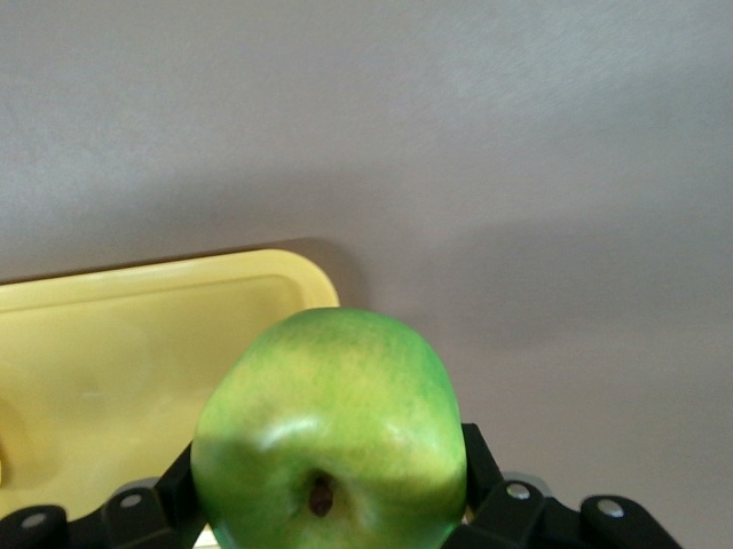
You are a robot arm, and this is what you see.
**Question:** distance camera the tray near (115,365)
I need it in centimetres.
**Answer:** ~29.4 cm

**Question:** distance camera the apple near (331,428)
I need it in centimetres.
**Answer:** ~10.5 cm

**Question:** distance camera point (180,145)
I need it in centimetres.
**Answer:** ~25.4 cm

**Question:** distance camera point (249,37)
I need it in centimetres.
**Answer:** ~23.6 cm

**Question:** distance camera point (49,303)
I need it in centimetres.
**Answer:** ~27.1 cm

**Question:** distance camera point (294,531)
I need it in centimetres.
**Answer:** ~11.1 cm

